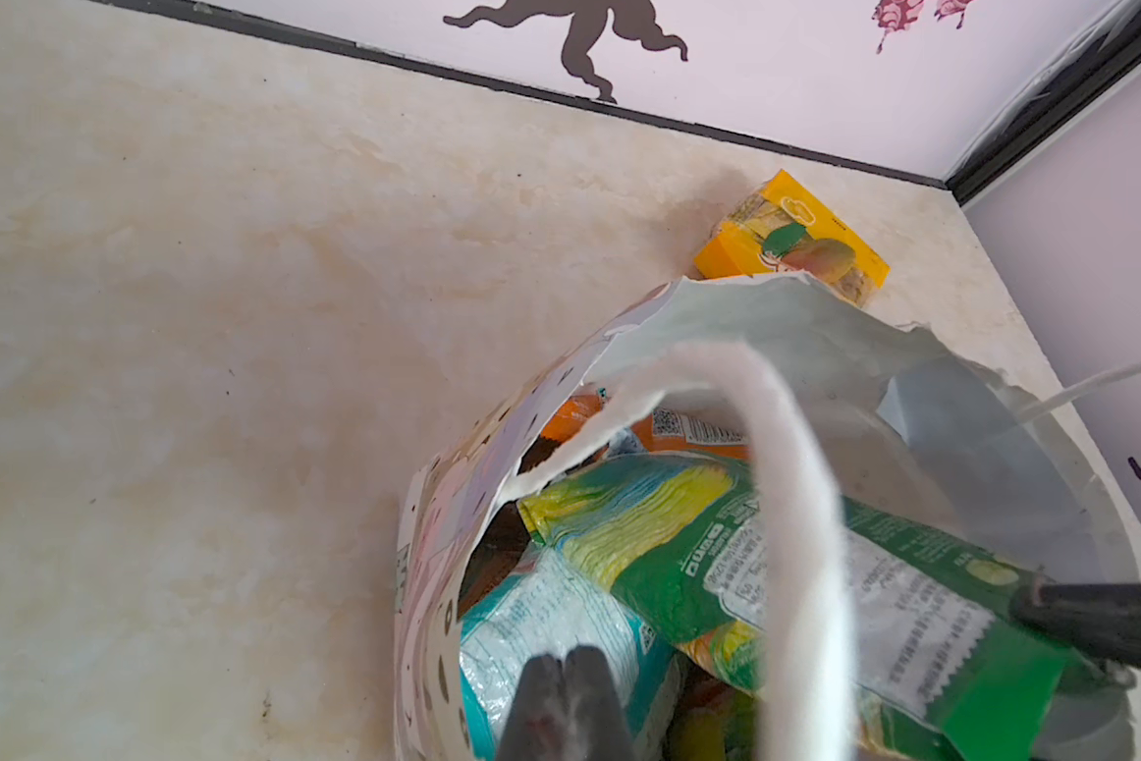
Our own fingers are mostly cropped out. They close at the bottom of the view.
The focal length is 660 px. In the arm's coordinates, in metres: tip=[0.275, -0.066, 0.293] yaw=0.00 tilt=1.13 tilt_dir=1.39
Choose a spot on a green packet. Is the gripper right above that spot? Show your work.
Green packet: at (655, 526)
Going straight down, the gripper lands at: (448, 750)
Gap right in the picture ≈ 0.058 m
Gap up in the picture ≈ 0.054 m
Picture right, in the arm's axes = (cos(yaw), sin(yaw)) = (cos(0.00), sin(0.00)) = (1.000, 0.000)
Picture up, in the arm's axes = (-sin(yaw), cos(yaw)) = (0.000, 1.000)
Move = gap right × picture right + gap up × picture up = 0.058 × (1.000, 0.000) + 0.054 × (0.000, 1.000) = (0.058, 0.054) m
Goal = tip + move = (0.275, -0.066) + (0.058, 0.054) = (0.333, -0.012) m
Distance to move = √(0.058² + 0.054²) = 0.079 m
Lined up (within 0.02 m)? 0.079 ≥ 0.02, so no
